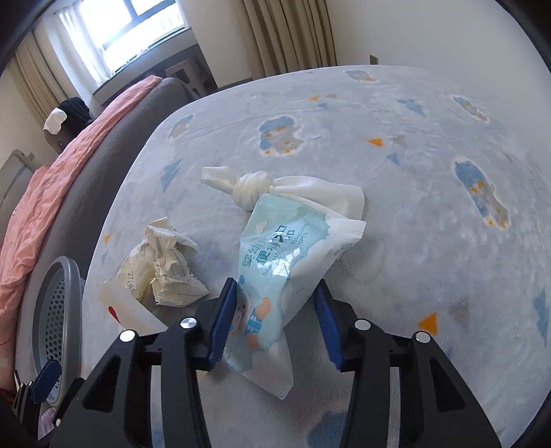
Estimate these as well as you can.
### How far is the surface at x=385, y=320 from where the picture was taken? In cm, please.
About 10.7 centimetres

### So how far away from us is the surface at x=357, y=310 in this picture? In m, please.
About 0.115 metres

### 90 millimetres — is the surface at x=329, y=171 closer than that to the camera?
No

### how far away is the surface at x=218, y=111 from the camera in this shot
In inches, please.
About 12.3 inches

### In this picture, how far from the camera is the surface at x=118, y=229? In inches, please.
About 8.4 inches

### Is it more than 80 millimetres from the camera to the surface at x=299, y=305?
Yes

